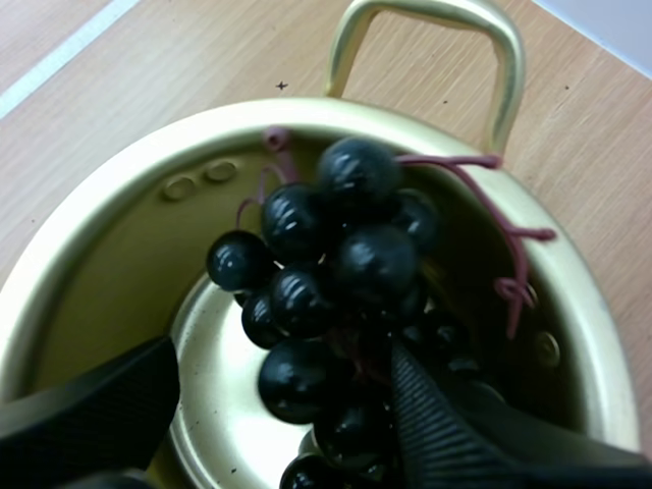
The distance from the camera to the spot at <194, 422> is 166mm.
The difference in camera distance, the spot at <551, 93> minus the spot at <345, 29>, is 79mm.
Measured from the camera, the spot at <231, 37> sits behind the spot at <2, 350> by 104mm.
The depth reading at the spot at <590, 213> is 179mm.
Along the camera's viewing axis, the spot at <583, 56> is 196mm out.
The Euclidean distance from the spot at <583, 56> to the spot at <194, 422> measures 252mm.
